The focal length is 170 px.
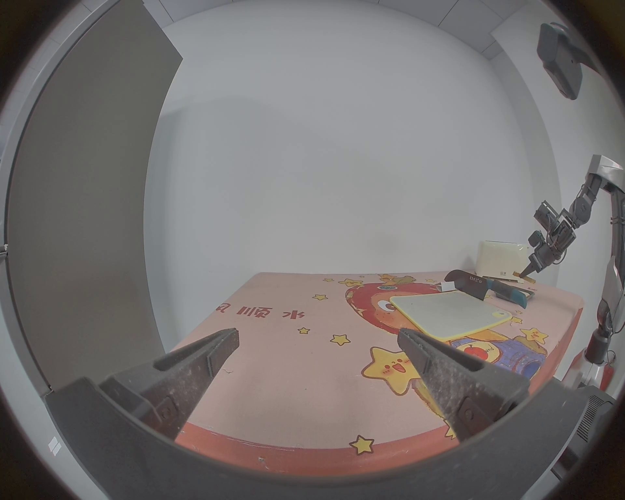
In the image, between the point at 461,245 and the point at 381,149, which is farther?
the point at 461,245

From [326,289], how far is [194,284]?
0.575m

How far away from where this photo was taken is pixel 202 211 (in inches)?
24.37

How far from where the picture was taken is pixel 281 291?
1.518 ft

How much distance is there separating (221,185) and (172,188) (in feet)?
0.849

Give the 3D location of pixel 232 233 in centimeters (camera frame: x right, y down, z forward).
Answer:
(-31.5, -6.0, 63.2)

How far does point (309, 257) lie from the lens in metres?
0.655

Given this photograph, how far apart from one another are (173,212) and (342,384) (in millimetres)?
845

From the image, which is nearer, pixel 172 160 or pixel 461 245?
pixel 172 160

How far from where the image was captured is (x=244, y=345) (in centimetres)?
22.1

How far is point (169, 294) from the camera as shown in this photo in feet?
2.100

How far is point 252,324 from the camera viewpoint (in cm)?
28.3

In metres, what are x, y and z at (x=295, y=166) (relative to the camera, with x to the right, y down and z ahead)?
(-0.065, -0.325, 0.623)

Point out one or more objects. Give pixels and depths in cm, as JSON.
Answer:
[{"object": "pink table", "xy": [292, 365], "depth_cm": 19.0}]

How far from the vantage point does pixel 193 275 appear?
639 mm

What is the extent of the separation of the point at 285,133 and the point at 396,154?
0.483 meters

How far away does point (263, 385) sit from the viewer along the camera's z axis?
0.500 ft

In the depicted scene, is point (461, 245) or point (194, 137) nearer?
point (194, 137)
